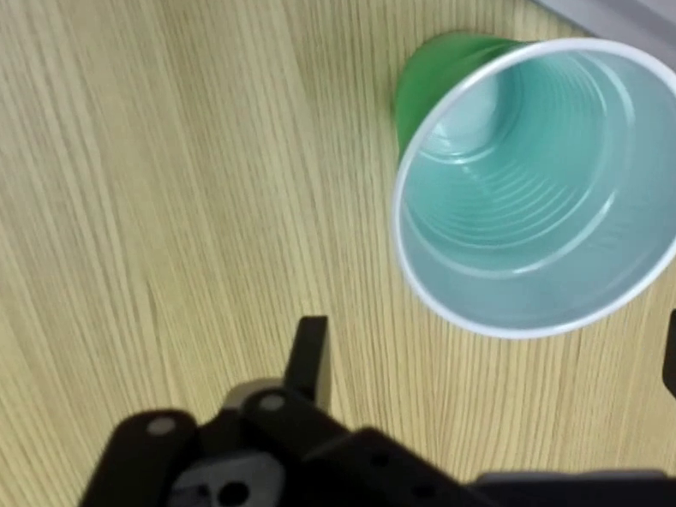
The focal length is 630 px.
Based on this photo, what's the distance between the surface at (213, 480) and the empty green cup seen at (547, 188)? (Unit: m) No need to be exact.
approx 0.18 m
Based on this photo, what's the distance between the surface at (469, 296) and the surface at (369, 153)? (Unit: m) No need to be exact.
approx 0.11 m
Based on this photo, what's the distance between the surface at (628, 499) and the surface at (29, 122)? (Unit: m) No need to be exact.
approx 0.27 m
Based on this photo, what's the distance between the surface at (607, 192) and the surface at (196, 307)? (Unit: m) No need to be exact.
approx 0.21 m
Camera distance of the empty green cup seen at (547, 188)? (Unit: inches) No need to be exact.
10 in or so.
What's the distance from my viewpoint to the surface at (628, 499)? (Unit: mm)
The depth is 89 mm.
